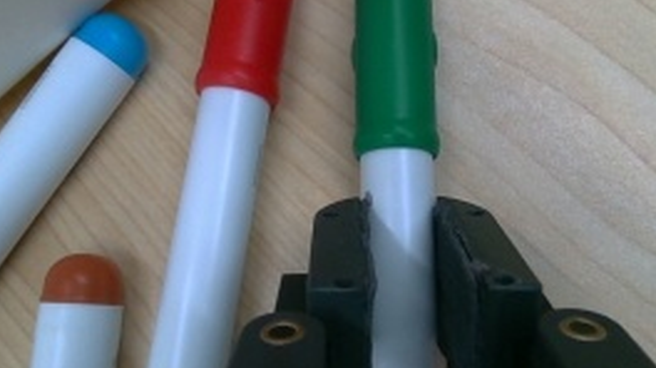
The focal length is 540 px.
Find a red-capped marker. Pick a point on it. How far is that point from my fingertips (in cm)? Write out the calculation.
Where the fingertips would meet: at (394, 235), depth ≈ 11.2 cm
Red-capped marker: at (237, 80), depth ≈ 10.7 cm
Forward = object depth − fingertip depth = 10.7 − 11.2 = -0.5 cm
Right of the fingertips ≈ -3.1 cm
Down from the fingertips ≈ -3.1 cm
Distance = √(forward² + right² + down²) = √((-0.5)² + (-3.1)² + (-3.1)²) = 4.4 cm
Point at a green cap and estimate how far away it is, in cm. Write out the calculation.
Location: (393, 46)
Edges: (354, 47), (436, 47)
Apparent span = 436 − 354 = 82 px
Real span ≈ 1.4 cm
Distance = focal length × real span ÷ apparent span = 540 × 1.4 ÷ 82 = 9.2 cm
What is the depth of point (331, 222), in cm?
8.3
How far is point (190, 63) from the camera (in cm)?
12.3
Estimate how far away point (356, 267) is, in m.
0.072
